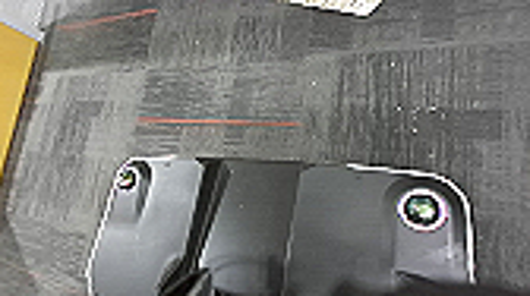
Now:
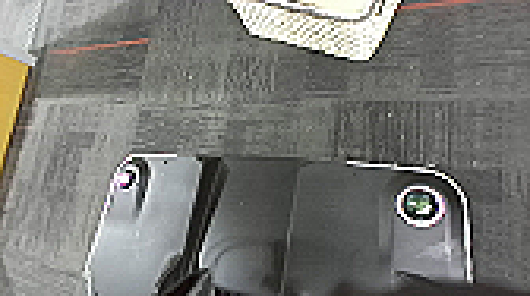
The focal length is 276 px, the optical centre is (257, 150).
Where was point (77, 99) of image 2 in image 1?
[86, 70]
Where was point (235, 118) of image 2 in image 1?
[241, 76]
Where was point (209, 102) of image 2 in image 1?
[216, 64]
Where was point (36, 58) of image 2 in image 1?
[44, 33]
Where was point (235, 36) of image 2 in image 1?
[241, 1]
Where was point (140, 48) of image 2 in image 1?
[147, 19]
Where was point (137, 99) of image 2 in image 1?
[144, 66]
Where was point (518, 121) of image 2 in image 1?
[518, 61]
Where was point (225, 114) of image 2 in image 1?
[231, 74]
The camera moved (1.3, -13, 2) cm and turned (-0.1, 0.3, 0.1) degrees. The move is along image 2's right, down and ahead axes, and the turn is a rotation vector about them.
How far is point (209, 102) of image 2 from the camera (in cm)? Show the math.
In image 1: (216, 64)
Lens distortion: small
Corrected for the turn = (216, 64) rotated by (0.1, -0.3, -0.1) degrees = (214, 63)
Disparity in y = 63 - 102 = -39 px
Pixels from centre = 63 - 150 = -87 px
Depth = (focal length * move down - pixels from centre * move ahead) / disparity = (276 * (-13) - (-87) * 2) / (-39) = (-3588 - (-174)) / (-39) = -3414 / (-39) = 87.5 cm
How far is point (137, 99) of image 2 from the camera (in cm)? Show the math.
In image 1: (144, 66)
Lens distortion: small
Corrected for the turn = (144, 66) rotated by (0.1, -0.3, -0.1) degrees = (142, 65)
Disparity in y = 65 - 99 = -34 px
Pixels from centre = 65 - 150 = -85 px
Depth = (focal length * move down - pixels from centre * move ahead) / disparity = (276 * (-13) - (-85) * 2) / (-34) = (-3588 - (-170)) / (-34) = -3418 / (-34) = 100.5 cm
